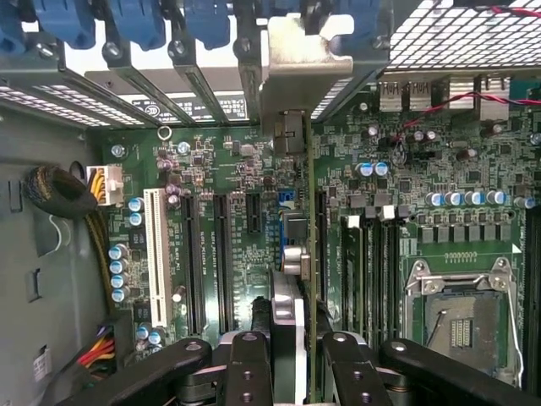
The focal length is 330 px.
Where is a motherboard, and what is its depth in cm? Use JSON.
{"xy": [421, 209], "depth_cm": 21.6}
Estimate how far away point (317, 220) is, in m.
0.207
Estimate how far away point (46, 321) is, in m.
0.163
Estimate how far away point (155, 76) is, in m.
0.116
